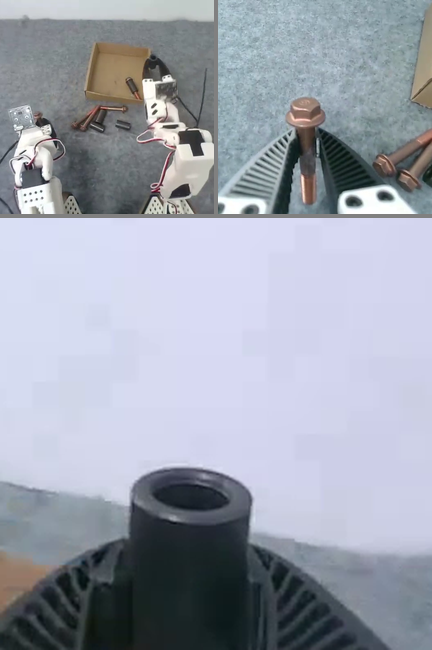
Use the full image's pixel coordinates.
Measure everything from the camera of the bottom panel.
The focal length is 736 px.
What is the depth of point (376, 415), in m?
0.383
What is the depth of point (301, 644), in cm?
9.5
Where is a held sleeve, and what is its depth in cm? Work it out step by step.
Location: (189, 586)
Edge pixels: (131, 587), (247, 597)
Size in pixels = sqrt((247 - 131)**2 + (597 - 587)**2) = 116 px
Actual size ~ 1.8 cm
Distance = focal length * actual size / size in pixels = 736 * 1.8 / 116 = 11.4 cm
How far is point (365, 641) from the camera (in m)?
0.094
